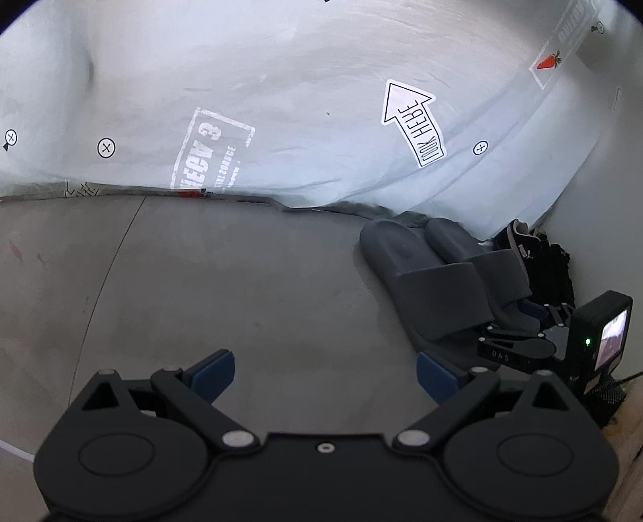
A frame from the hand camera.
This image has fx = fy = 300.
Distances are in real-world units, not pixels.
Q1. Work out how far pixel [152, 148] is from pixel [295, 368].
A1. 32 cm

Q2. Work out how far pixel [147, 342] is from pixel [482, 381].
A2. 27 cm

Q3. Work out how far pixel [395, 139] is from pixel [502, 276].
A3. 25 cm

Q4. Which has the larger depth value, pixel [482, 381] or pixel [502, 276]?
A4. pixel [502, 276]

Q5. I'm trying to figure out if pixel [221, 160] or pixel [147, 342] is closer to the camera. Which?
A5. pixel [147, 342]

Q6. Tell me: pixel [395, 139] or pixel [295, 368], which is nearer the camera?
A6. pixel [295, 368]

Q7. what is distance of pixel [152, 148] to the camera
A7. 31 cm

